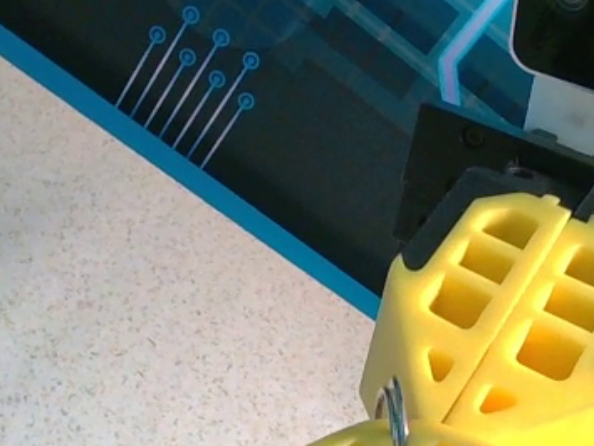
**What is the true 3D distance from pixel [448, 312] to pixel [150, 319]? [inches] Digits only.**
16.9

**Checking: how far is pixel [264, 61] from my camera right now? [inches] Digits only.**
26.5

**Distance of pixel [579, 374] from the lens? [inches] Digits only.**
4.2

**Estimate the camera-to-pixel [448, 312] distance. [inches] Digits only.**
4.9

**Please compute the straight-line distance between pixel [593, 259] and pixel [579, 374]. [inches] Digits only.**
1.2

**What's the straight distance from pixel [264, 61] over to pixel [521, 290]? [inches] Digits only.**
23.0

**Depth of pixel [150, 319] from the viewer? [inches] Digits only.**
20.7

